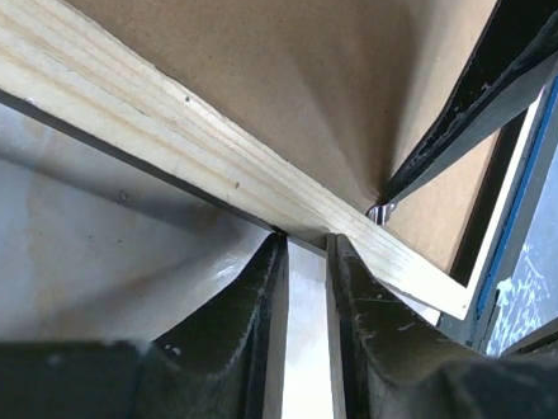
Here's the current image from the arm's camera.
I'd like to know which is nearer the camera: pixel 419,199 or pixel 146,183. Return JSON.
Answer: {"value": "pixel 146,183"}
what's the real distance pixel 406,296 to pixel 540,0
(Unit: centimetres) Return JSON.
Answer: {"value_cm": 12.8}
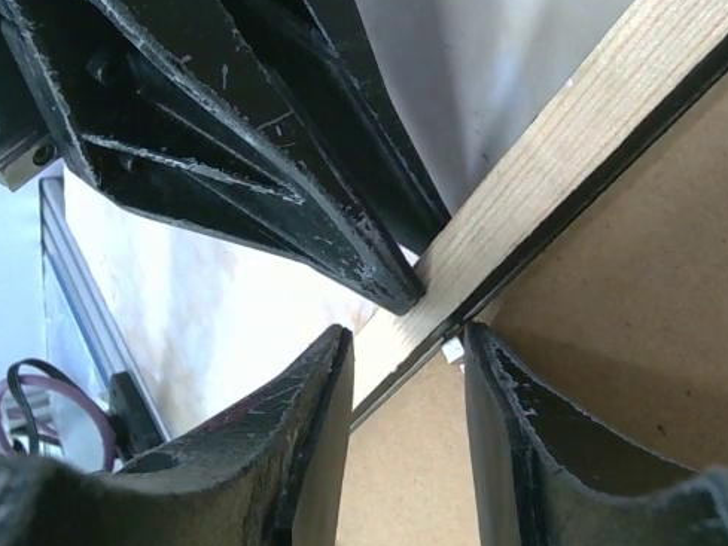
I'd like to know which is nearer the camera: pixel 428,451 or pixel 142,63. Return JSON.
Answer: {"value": "pixel 142,63"}
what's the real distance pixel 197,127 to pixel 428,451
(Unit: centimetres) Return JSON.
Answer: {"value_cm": 10.4}
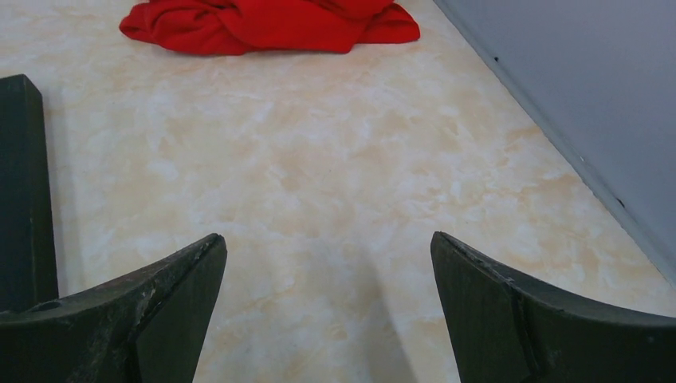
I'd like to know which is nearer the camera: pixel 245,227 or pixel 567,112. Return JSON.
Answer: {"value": "pixel 245,227"}
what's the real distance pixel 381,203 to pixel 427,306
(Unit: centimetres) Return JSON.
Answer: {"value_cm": 7.3}
